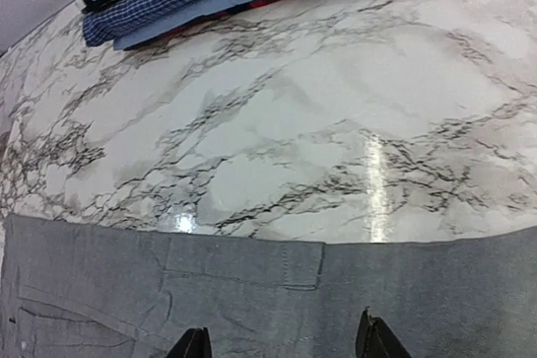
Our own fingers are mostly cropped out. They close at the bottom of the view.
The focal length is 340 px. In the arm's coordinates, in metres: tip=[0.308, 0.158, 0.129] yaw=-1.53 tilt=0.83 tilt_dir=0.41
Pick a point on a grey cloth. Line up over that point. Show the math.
Grey cloth: at (487, 312)
Going straight down, the gripper lands at: (342, 308)
Error right in the image ≈ 0.088 m
Error up in the image ≈ -0.011 m
Image right, in the arm's axes = (cos(yaw), sin(yaw)) = (cos(-1.53), sin(-1.53)) = (0.041, -0.999)
Image up, in the arm's axes = (-sin(yaw), cos(yaw)) = (0.999, 0.041)
Move = error right × image right + error up × image up = 0.088 × (0.041, -0.999) + (-0.011) × (0.999, 0.041) = (-0.007, -0.088) m
New position = tip + move = (0.308, 0.158) + (-0.007, -0.088) = (0.301, 0.070) m
Length of the move = √((-0.007)² + (-0.088)²) = 0.088 m
Lined up before moving (within 0.02 m)? 0.088 ≥ 0.02, so no
